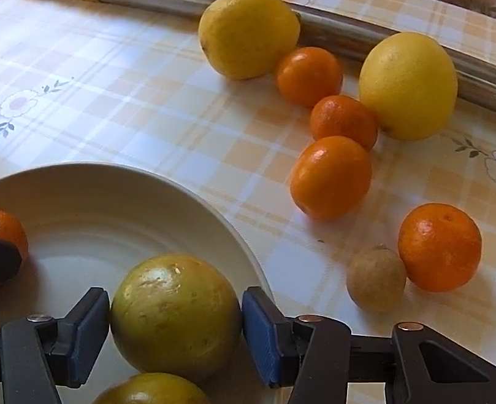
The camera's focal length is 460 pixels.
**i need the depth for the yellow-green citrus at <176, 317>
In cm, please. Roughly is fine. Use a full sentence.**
The picture puts the yellow-green citrus at <176, 317> at a depth of 12 cm.

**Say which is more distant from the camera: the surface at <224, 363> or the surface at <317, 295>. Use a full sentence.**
Of the surface at <224, 363> and the surface at <317, 295>, the more distant from the viewpoint is the surface at <317, 295>.

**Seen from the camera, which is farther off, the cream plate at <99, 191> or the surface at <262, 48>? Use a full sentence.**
When the cream plate at <99, 191> and the surface at <262, 48> are compared by camera distance, the farther is the surface at <262, 48>.

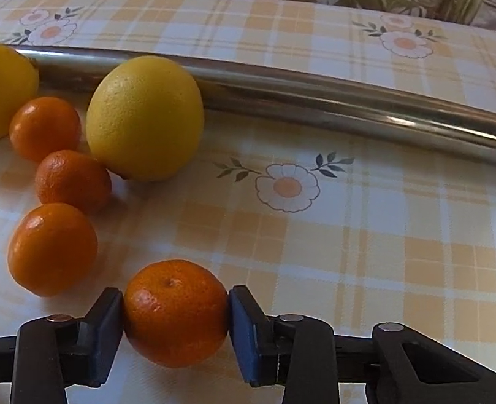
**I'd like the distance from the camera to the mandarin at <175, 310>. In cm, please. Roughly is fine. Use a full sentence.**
The z-distance from the camera to the mandarin at <175, 310> is 12 cm.

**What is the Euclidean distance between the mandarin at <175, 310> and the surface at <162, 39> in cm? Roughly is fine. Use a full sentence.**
distance from the mandarin at <175, 310> to the surface at <162, 39> is roughly 23 cm

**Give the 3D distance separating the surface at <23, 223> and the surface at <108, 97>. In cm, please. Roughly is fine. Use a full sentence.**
The vector from the surface at <23, 223> to the surface at <108, 97> has a length of 7 cm.

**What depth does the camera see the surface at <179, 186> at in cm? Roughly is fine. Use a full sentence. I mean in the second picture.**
The estimated depth of the surface at <179, 186> from the camera is 22 cm.

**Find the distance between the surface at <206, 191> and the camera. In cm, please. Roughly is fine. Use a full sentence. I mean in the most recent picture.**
The distance between the lens and the surface at <206, 191> is 22 cm.

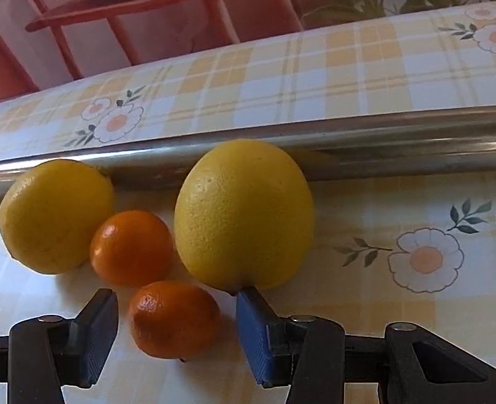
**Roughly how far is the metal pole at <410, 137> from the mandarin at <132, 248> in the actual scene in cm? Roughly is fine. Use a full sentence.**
Going straight from the metal pole at <410, 137> to the mandarin at <132, 248> covers 13 cm.

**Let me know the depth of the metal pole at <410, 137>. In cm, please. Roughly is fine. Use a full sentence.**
Looking through the camera, the metal pole at <410, 137> is about 18 cm away.

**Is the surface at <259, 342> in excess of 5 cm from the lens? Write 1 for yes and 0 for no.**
1

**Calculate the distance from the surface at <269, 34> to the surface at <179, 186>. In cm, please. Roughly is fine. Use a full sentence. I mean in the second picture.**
Between the surface at <269, 34> and the surface at <179, 186>, the distance is 15 cm.

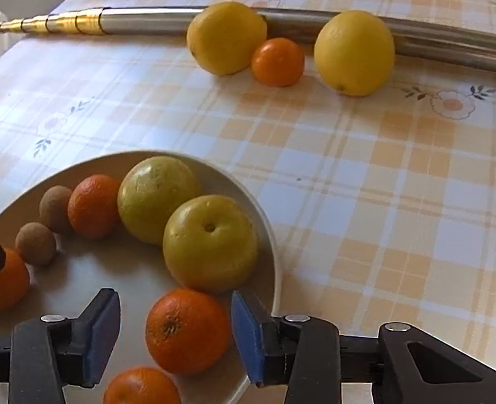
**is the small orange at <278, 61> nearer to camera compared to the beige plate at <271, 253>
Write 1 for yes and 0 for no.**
0

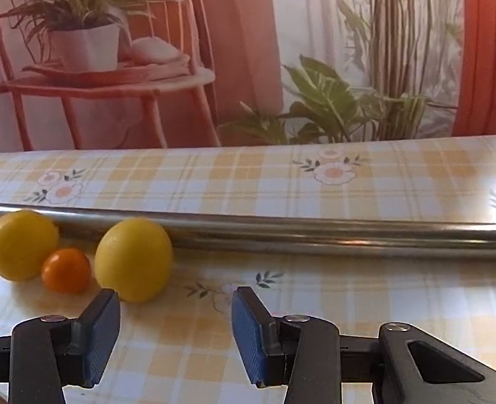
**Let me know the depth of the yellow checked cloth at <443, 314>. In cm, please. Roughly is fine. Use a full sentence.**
The distance from the camera to the yellow checked cloth at <443, 314> is 28 cm.

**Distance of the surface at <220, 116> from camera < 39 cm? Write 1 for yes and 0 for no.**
0

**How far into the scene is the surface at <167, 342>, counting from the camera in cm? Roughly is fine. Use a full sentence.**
In this image, the depth of the surface at <167, 342> is roughly 29 cm.

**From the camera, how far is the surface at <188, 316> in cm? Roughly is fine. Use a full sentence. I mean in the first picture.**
From the lens, the surface at <188, 316> is about 12 cm away.

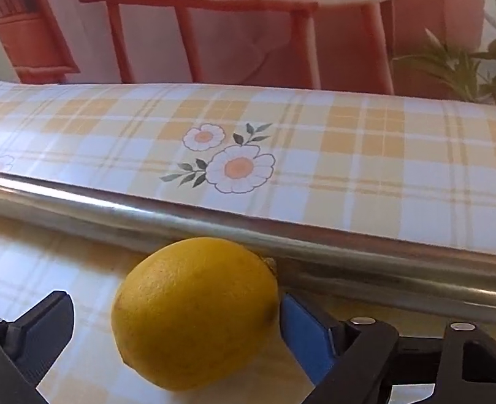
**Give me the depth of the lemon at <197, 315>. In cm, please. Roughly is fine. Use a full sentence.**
Measured from the camera, the lemon at <197, 315> is 15 cm away.

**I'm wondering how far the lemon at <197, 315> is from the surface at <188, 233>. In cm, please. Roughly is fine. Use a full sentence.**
The distance of the surface at <188, 233> from the lemon at <197, 315> is about 6 cm.

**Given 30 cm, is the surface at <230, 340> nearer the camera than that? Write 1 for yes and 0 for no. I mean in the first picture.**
1

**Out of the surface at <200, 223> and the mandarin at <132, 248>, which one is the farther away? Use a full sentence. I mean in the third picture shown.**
Between the surface at <200, 223> and the mandarin at <132, 248>, the greater distance from the camera belongs to the mandarin at <132, 248>.

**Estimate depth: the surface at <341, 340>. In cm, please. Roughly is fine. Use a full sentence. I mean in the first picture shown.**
By my estimate, the surface at <341, 340> is 9 cm from the camera.

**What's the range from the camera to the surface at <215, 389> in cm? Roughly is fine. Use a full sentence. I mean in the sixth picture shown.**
In camera coordinates, the surface at <215, 389> has a depth of 17 cm.

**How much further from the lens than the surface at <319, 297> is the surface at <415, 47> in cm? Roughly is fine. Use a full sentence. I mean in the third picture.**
Taking the surface at <319, 297> as the reference, the surface at <415, 47> is farther away by 8 cm.

